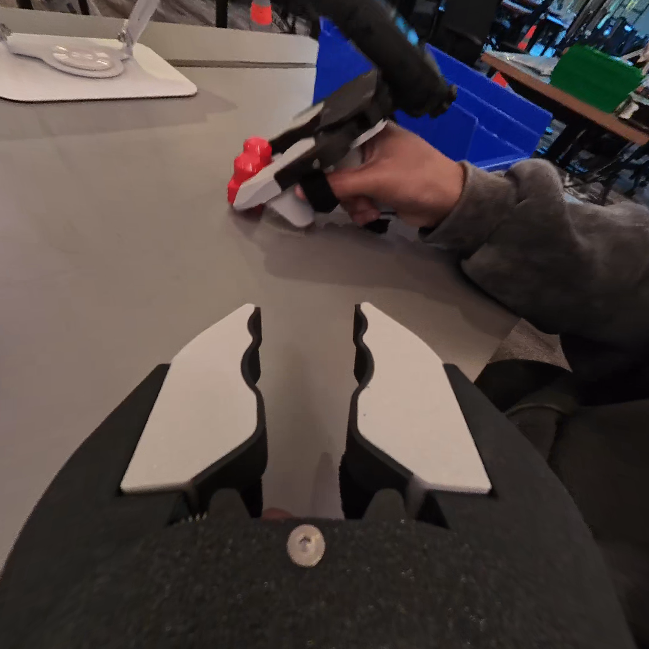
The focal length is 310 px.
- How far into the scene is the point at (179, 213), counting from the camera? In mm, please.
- roughly 272mm
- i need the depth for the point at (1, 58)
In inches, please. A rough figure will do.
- roughly 13in
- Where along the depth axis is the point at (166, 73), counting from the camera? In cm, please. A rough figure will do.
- roughly 42cm
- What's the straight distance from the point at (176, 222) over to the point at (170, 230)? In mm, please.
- roughly 11mm
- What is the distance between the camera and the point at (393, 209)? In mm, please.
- roughly 299mm
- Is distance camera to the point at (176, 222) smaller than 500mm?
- yes
